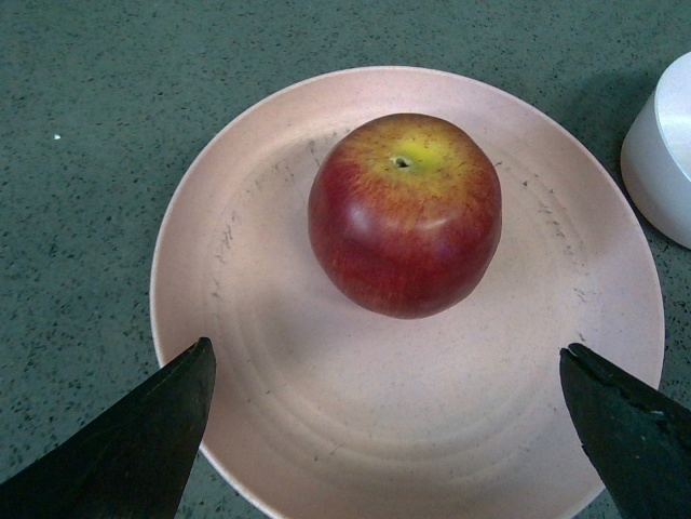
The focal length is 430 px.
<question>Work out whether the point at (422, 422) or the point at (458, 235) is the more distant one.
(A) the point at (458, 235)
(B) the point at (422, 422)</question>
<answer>(B) the point at (422, 422)</answer>
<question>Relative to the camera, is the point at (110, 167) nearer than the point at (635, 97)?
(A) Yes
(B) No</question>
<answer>(A) Yes</answer>
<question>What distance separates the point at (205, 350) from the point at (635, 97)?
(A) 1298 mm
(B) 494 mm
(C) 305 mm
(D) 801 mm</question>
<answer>(C) 305 mm</answer>
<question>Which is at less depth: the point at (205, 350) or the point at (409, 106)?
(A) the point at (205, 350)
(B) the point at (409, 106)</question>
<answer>(A) the point at (205, 350)</answer>
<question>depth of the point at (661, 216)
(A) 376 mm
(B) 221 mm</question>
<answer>(B) 221 mm</answer>
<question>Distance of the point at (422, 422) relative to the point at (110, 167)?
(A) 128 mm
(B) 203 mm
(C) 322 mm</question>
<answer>(B) 203 mm</answer>
